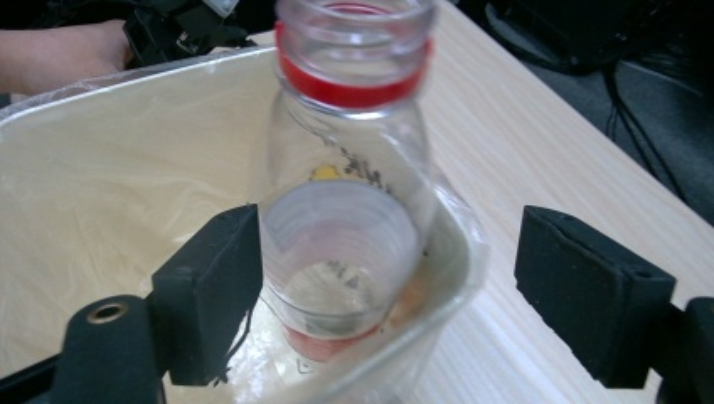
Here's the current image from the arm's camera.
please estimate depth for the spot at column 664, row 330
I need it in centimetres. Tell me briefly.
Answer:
Looks like 6.4 centimetres.
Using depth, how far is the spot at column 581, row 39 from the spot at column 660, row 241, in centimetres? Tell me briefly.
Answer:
Straight line: 145.4 centimetres.
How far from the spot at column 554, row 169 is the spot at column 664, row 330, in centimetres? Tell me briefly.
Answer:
I get 33.3 centimetres.
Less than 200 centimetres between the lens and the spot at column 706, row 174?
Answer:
Yep.
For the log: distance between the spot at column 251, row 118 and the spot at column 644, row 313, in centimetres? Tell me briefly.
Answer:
Around 19.7 centimetres, point to point.
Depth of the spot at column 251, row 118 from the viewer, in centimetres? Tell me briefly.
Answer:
Approximately 21.2 centimetres.
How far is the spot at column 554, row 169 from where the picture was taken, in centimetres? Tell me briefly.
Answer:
The spot at column 554, row 169 sits about 35.9 centimetres away.
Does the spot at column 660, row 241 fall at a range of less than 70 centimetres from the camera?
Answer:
Yep.
